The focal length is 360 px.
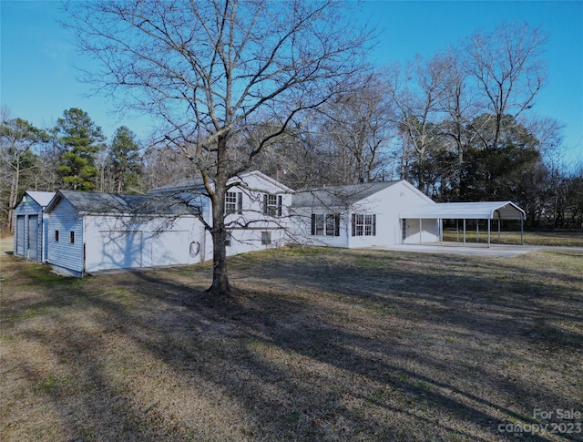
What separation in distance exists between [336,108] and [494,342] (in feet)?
16.2

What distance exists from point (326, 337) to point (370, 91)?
4816 millimetres

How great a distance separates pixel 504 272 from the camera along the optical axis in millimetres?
11680

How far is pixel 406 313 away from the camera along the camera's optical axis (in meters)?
7.23

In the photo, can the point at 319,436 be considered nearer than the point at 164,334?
Yes

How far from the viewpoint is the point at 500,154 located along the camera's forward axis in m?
28.3

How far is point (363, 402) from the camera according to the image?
145 inches

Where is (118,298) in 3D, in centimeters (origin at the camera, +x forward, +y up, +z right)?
(899, -191, -427)

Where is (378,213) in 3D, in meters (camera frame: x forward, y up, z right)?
(21.36, 0.43, 5.11)

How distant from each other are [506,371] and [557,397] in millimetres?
687

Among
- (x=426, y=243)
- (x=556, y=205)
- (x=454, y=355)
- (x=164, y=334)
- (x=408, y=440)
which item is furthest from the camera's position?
(x=556, y=205)

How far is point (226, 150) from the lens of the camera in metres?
8.34

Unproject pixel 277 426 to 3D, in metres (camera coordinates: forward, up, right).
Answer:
(3.30, -1.86, -0.13)

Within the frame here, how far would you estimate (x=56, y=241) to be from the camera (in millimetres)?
15023

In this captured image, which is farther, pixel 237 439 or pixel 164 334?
pixel 164 334

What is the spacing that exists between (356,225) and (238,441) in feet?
58.6

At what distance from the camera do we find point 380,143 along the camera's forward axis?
112ft

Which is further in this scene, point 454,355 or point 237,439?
point 454,355

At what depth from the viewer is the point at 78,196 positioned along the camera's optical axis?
1402cm

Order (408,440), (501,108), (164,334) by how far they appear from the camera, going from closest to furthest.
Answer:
(408,440)
(164,334)
(501,108)

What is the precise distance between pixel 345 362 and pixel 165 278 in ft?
28.5

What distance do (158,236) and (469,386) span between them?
538 inches

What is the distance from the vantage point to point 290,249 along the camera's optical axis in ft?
61.7
